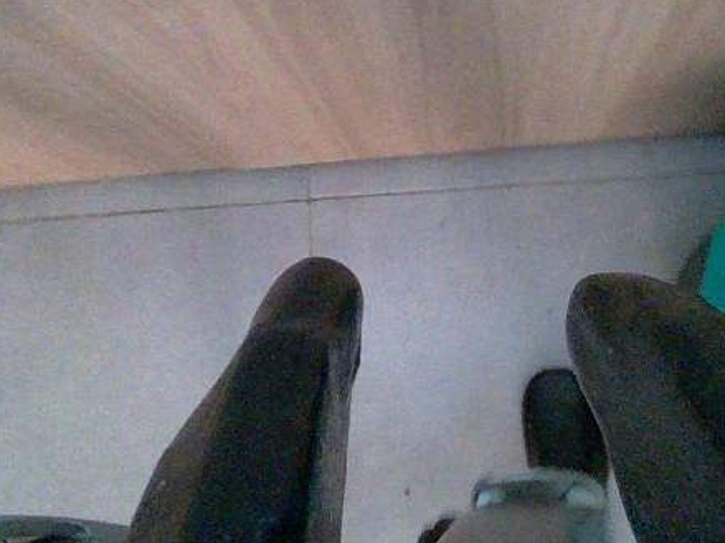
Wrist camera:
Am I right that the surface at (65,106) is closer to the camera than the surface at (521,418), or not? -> Yes.
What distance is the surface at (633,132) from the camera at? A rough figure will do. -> 57 centimetres.
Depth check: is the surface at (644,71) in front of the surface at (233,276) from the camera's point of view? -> Yes.
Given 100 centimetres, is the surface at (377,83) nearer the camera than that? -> Yes.
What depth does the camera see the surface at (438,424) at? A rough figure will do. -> 62 centimetres.
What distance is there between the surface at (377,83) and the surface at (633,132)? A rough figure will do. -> 26 centimetres.
